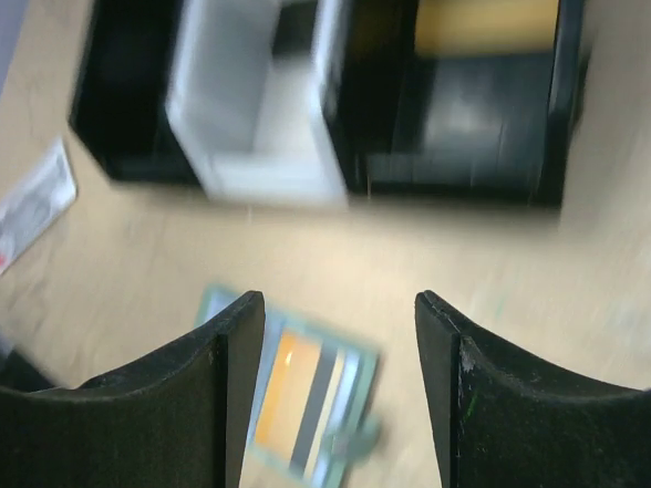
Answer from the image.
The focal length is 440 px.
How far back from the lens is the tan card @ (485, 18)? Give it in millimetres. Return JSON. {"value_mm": 267}
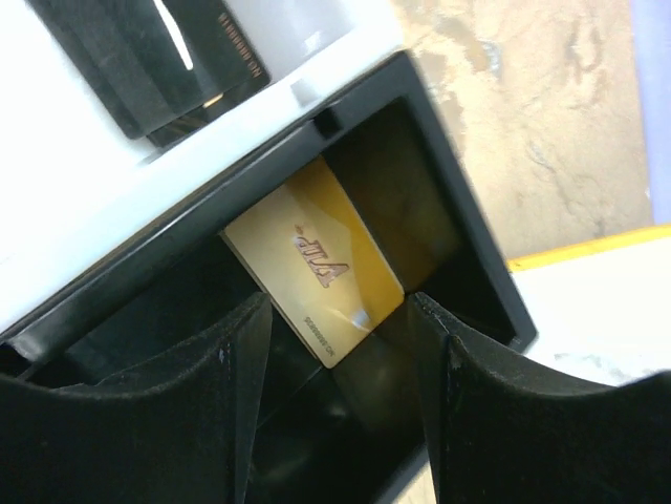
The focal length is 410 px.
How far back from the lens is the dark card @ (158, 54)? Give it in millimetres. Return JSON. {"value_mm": 146}
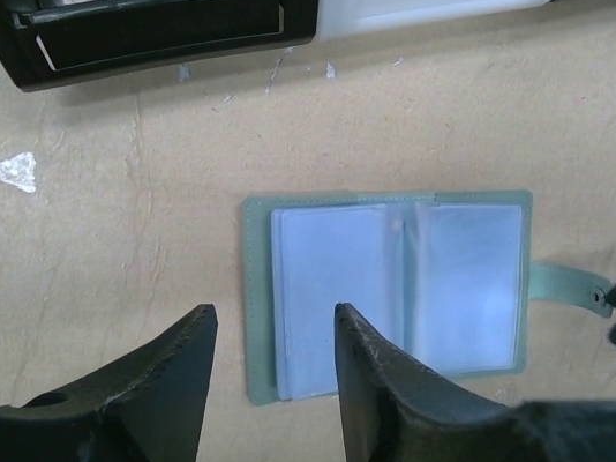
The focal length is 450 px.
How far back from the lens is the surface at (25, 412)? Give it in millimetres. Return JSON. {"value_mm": 58}
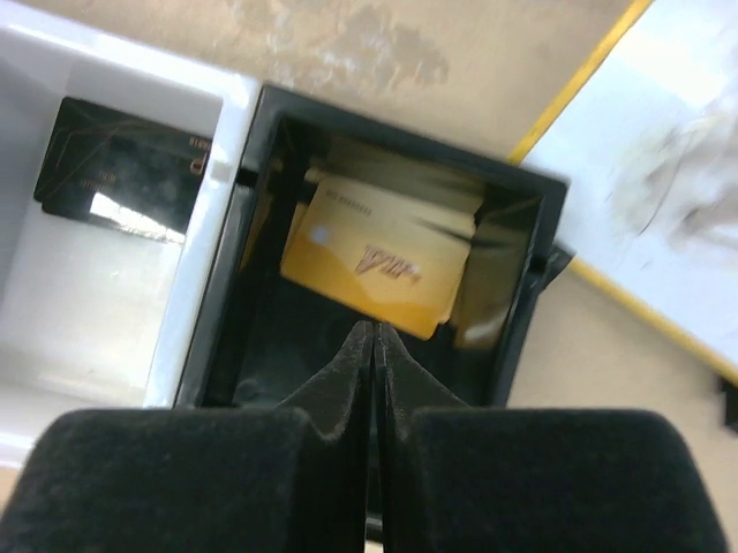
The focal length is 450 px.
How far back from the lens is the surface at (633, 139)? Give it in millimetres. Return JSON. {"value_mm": 192}
